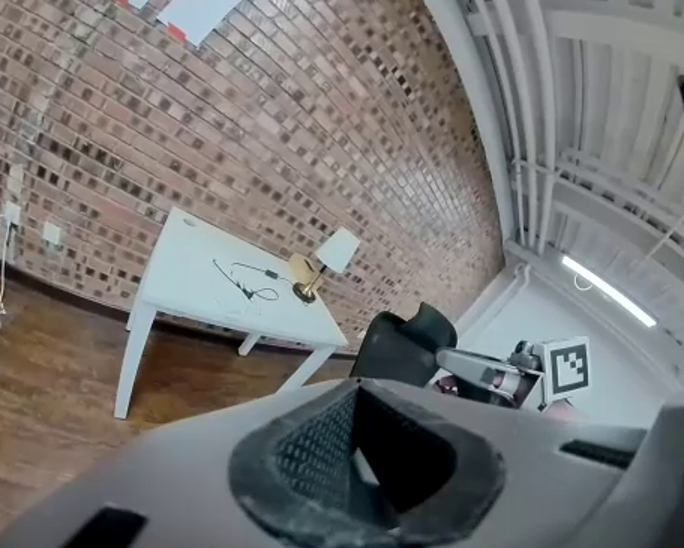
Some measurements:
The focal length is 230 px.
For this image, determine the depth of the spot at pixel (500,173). around 180 cm
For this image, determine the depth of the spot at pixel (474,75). around 107 cm
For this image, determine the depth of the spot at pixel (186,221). around 84 cm
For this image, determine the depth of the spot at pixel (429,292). around 243 cm
